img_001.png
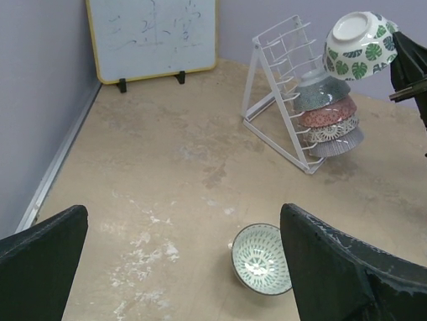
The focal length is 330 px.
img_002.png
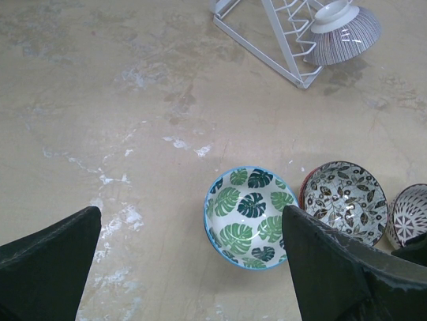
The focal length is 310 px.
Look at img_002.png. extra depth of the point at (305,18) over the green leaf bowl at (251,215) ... 6 inches.
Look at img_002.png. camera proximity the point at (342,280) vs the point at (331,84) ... The point at (342,280).
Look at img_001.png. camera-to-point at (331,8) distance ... 30 inches.
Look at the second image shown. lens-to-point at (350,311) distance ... 3 inches.
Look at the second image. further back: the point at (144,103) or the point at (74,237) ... The point at (144,103).
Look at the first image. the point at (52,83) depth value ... 22 inches.
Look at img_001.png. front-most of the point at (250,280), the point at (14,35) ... The point at (14,35).
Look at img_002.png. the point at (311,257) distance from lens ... 4 inches.
